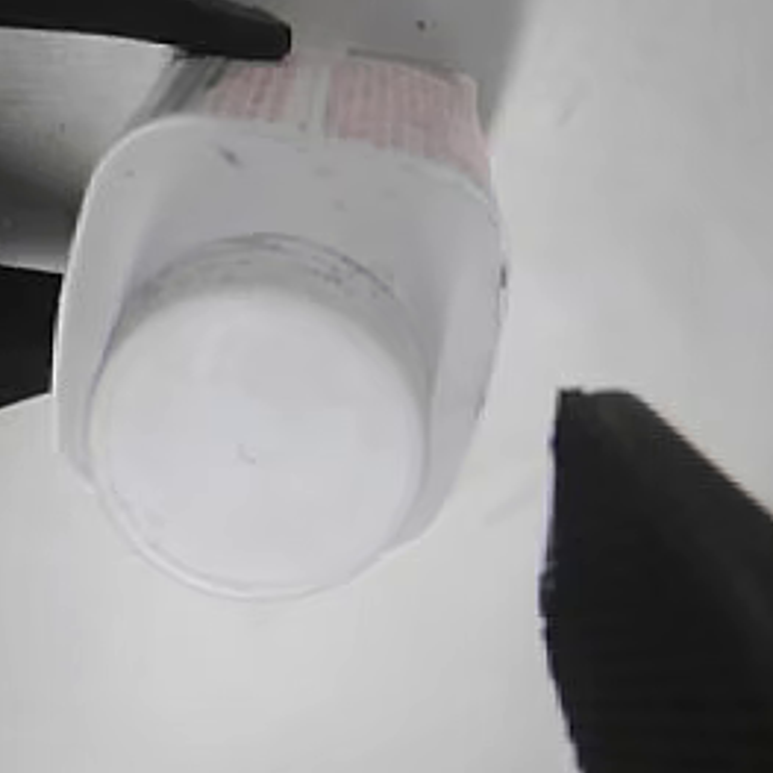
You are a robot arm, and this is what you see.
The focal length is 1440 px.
- Can you tell whether the cap is broader than 8.6 centimetres?
- no
- What is the distance between the camera and the cap? (Unit: centimeters) Don't use digits.
- sixteen centimetres
